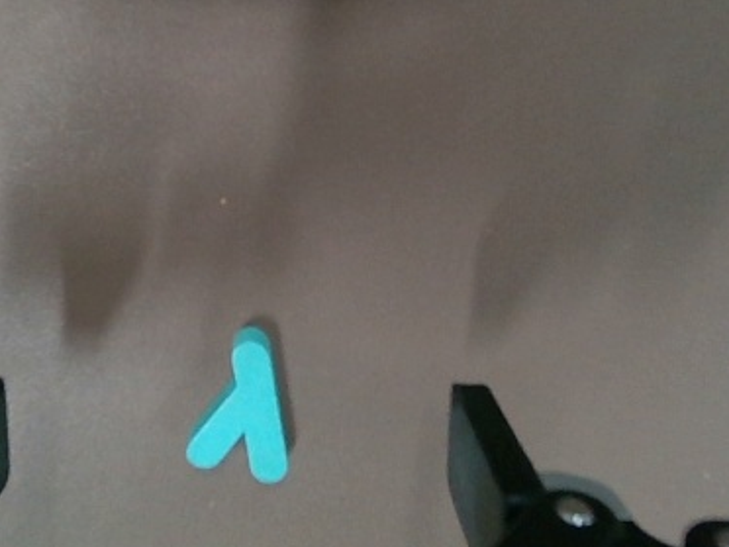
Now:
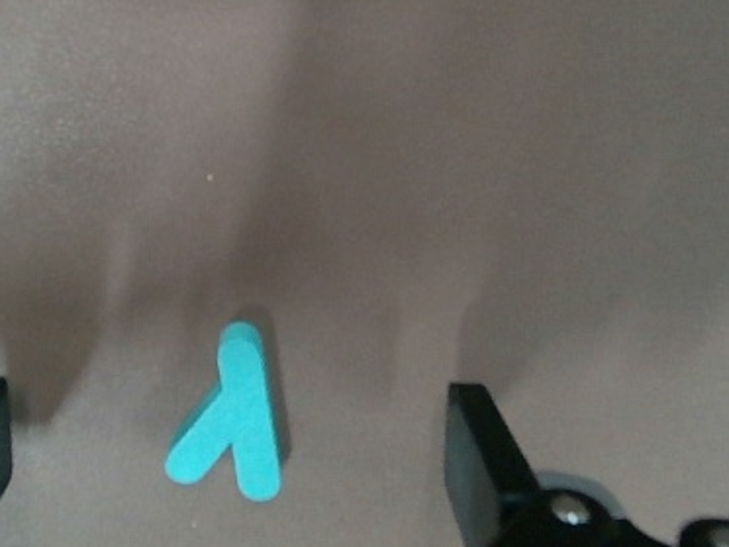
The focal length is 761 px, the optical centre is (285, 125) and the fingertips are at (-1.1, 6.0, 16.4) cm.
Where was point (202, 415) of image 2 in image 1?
[219, 409]
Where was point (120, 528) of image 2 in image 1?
[144, 507]
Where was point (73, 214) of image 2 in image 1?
[102, 234]
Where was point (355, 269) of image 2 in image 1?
[353, 279]
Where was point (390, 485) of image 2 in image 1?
[391, 468]
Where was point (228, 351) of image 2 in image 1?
[241, 353]
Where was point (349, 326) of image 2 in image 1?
[348, 328]
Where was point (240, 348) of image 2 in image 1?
[251, 350]
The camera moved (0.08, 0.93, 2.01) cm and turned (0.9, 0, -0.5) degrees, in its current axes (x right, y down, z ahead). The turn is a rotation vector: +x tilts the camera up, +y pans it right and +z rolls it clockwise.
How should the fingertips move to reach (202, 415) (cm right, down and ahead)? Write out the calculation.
In image 1: (219, 409)
Lens distortion: small
Without the rotation = (219, 409) rotated by (-0.9, 0, 0.5) degrees = (216, 422)
Shift in x = 216 - 202 = 14 px
Pixels from centre = 216 - 285 = -69 px
Depth = (focal length * move right - pixels from centre * move ahead) / shift = (761 * 0.08 - (-69) * 2.01) / 14 = (60.88 - (-138.69)) / 14 = 199.57 / 14 = 14.3 cm
Right of the camera = (x - centre x) * depth / focal length = (202 - 285) * 14.3 / 761 = -1.6 cm
Down from the camera = (y - centre y) * depth / focal length = (415 - 125) * 14.3 / 761 = 5.4 cm
Offset = (right, down, depth) - fingertips = (-1.6, 5.4, 14.3) - (-1.1, 6.0, 16.4) = (-0.5, -0.6, -2.1) cm
Would closing now pinch that exact spot? yes
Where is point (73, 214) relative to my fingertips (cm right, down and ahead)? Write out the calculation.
In image 1: (102, 234)
Lens distortion: small
Without the rotation = (102, 234) rotated by (-0.9, 0, 0.5) degrees = (101, 245)
Shift in y = 245 - 214 = 31 px
Pixels from centre = 245 - 125 = 120 px
Depth = (focal length * move down - pixels from centre * move ahead) / shift = (761 * 0.93 - 120 * 2.01) / 31 = (707.73 - 241.2) / 31 = 466.53 / 31 = 15.0 cm
Right of the camera = (x - centre x) * depth / focal length = (73 - 285) * 15.0 / 761 = -4.2 cm
Down from the camera = (y - centre y) * depth / focal length = (214 - 125) * 15.0 / 761 = 1.8 cm
Offset = (right, down, depth) - fingertips = (-4.2, 1.8, 15.0) - (-1.1, 6.0, 16.4) = (-3.1, -4.2, -1.4) cm
Would closing now pinch that exact spot? no
